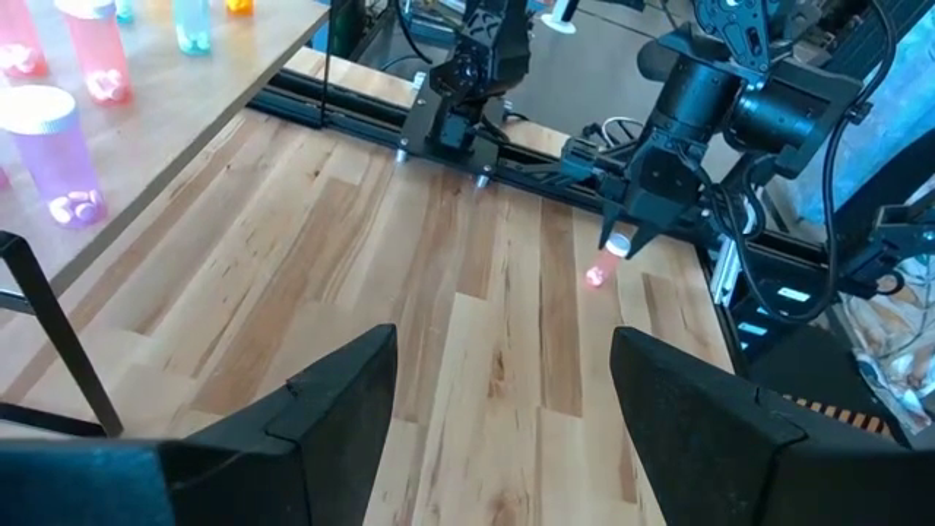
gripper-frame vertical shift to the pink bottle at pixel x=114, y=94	5.7 cm up
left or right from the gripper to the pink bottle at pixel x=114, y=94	left
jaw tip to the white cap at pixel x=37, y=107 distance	22.6 cm
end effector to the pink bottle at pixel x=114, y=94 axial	21.8 cm
